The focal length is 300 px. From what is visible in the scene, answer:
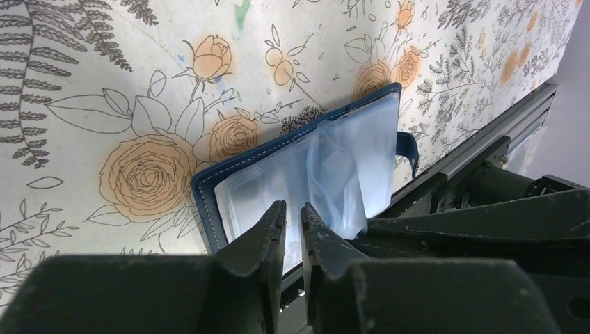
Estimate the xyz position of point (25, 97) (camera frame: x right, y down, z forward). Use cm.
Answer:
(-8.5, -2.3, 9.3)

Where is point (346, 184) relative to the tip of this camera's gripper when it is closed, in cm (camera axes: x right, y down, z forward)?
(2.9, -1.1, 1.1)

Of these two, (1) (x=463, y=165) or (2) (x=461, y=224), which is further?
(1) (x=463, y=165)

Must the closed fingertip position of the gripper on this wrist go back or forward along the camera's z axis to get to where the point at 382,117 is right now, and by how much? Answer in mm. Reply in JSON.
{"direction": "forward", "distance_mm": 50}

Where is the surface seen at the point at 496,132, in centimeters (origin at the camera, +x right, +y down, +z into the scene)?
(26.8, -5.0, 39.7)

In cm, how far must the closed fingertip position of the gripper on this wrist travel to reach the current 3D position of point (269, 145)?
3.4

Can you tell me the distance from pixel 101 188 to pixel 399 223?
0.453ft

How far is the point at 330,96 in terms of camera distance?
0.180 meters

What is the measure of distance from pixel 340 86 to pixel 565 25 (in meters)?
0.478

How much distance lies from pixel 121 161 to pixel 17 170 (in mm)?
31

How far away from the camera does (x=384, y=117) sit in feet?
0.658

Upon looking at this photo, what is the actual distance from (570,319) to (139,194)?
171 mm

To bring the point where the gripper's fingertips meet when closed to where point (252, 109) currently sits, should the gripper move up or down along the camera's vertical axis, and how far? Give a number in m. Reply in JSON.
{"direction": "up", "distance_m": 0.049}

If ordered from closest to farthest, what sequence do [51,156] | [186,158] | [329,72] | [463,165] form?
[51,156], [186,158], [329,72], [463,165]

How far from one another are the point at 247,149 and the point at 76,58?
7.9cm

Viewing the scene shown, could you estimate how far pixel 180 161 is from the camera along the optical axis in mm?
134

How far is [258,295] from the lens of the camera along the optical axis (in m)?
0.060

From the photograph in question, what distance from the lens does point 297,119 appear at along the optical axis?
0.555ft

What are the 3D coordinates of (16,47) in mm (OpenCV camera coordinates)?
(-83, -36, 88)

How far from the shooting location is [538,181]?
342 millimetres

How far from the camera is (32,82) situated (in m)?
0.093

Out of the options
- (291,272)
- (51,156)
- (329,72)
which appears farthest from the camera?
(291,272)

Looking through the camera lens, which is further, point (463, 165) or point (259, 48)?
point (463, 165)

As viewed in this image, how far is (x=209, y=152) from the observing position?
141 mm

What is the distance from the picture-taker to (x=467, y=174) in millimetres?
363

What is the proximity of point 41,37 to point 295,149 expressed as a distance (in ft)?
0.363

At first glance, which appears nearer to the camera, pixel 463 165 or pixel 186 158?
pixel 186 158
